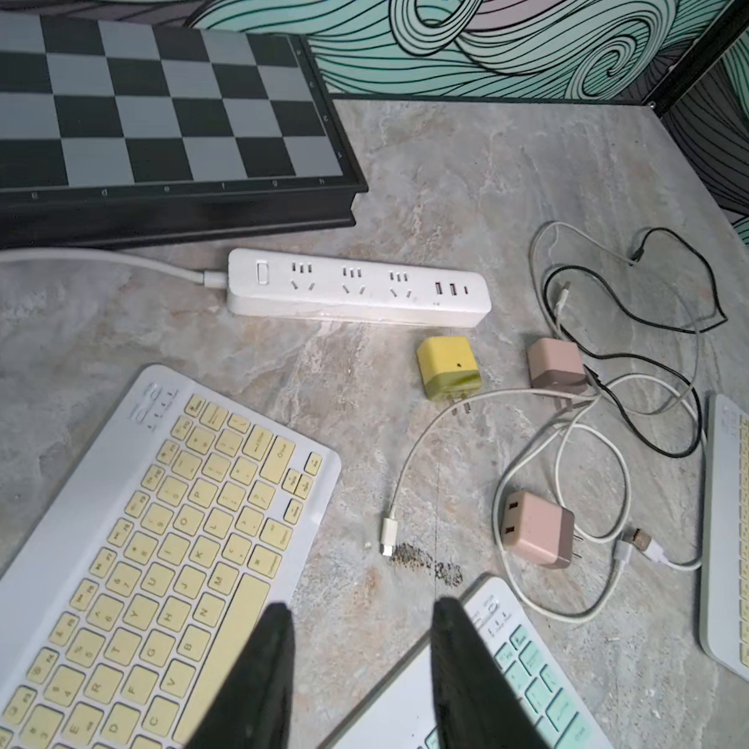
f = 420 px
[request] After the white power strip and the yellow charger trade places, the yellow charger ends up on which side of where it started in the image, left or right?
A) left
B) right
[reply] A) left
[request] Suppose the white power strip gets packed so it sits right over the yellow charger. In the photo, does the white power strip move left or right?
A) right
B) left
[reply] A) right
